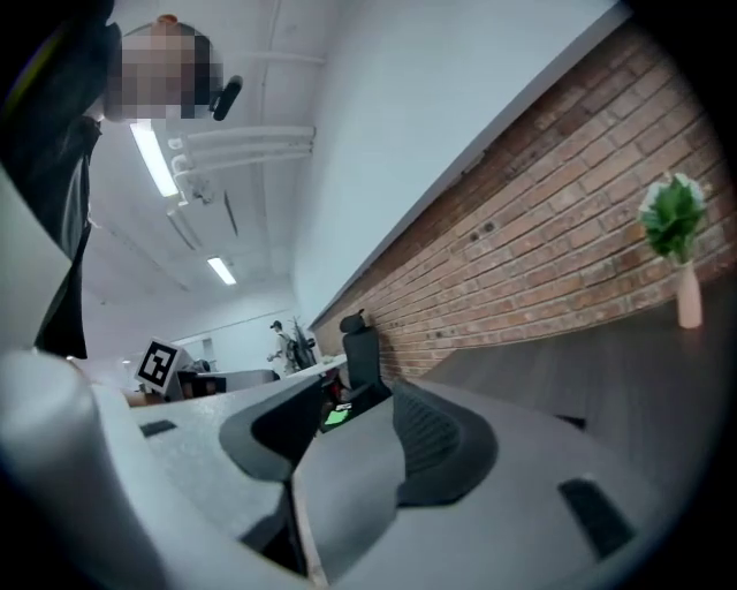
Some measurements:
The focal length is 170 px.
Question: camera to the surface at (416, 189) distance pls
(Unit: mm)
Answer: roughly 631 mm

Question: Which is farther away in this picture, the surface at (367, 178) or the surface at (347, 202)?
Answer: the surface at (347, 202)

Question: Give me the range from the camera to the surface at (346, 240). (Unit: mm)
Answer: roughly 1286 mm

